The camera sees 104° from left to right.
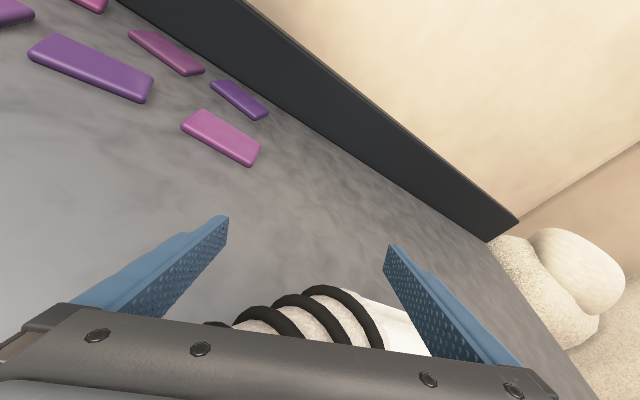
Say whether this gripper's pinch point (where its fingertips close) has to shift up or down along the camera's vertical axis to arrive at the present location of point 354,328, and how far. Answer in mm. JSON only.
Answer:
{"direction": "down", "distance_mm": 70}

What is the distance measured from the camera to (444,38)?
1236mm

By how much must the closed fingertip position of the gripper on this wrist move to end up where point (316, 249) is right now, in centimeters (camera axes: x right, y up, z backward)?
(0.4, -4.6, -21.5)

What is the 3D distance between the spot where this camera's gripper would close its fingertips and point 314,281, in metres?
0.183

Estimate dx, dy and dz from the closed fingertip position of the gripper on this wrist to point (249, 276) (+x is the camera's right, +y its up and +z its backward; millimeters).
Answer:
(-77, -57, -104)

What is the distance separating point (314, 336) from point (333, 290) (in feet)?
0.189

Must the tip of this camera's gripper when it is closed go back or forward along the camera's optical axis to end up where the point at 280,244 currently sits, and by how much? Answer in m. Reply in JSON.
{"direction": "forward", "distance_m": 0.172}

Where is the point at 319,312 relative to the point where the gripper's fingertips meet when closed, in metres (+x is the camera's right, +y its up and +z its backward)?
(0.009, -0.052, 0.007)

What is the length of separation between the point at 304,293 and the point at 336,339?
0.262 feet

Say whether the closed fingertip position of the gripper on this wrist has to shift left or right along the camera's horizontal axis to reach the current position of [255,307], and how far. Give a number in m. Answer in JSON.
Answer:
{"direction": "left", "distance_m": 0.041}

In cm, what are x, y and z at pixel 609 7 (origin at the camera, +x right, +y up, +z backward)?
(136.3, 90.6, -119.1)

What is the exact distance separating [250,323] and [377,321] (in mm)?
115

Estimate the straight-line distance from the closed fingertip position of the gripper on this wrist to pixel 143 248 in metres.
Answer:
0.178

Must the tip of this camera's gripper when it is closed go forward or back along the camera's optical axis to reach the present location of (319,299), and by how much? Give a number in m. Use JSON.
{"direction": "forward", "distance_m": 0.027}

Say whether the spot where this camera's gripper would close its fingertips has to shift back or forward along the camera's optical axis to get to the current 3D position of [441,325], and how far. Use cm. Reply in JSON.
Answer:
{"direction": "back", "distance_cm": 8.4}

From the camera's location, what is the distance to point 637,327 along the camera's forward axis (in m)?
1.112

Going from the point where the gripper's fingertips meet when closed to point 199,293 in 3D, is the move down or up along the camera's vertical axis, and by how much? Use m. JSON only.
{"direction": "down", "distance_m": 0.060}

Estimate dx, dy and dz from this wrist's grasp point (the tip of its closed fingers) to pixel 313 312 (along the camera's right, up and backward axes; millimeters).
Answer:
(4, -53, 4)

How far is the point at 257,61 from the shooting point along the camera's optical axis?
0.672 meters

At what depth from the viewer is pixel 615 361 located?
112.3cm
